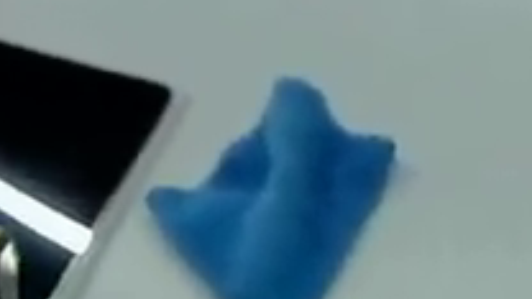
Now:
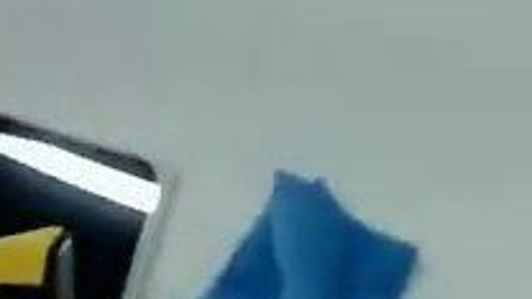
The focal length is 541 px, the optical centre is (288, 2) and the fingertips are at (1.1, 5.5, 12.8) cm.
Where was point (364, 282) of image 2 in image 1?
[341, 178]
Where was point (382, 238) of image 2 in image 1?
[362, 140]
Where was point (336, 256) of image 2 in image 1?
[315, 156]
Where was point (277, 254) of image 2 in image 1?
[267, 142]
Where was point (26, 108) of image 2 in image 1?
[57, 47]
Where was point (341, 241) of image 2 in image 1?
[322, 143]
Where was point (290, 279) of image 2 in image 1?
[275, 170]
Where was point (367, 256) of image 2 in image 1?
[344, 157]
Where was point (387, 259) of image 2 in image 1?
[364, 156]
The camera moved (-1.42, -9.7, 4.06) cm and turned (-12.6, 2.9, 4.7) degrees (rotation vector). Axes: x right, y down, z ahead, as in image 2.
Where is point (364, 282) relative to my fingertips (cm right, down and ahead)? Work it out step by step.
Match in image 1: (341, 178)
Lens distortion: too large to triangulate
Estimated depth ≈ 20.6 cm
Right of the camera ≈ 3.2 cm
Down from the camera ≈ 11.9 cm
Offset = (right, down, depth) - fingertips = (3.2, 11.9, 20.6) - (1.1, 5.5, 12.8) = (2.1, 6.4, 7.8) cm
Between the fingers? no
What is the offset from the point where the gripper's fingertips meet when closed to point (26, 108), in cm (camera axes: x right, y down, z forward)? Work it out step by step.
Match in image 1: (57, 47)
Lens distortion: large, but it has little effect on this depth
Without the rotation = (57, 47) rotated by (12.6, -2.9, -4.7) degrees = (23, -52)
Shift in y = -52 - 108 = -160 px
Pixels from centre = -52 - 2 = -54 px
Depth = (focal length * move down - pixels from centre * move ahead) / shift = (541 * (-9.7) - (-54) * 4.06) / (-160) = (-5247.7 - (-219.24)) / (-160) = -5028.46 / (-160) = 31.4 cm
Right of the camera ≈ -16.9 cm
Down from the camera ≈ 6.9 cm
Offset = (right, down, depth) - fingertips = (-16.9, 6.9, 31.4) - (1.1, 5.5, 12.8) = (-18.0, 1.4, 18.6) cm
Between the fingers? no
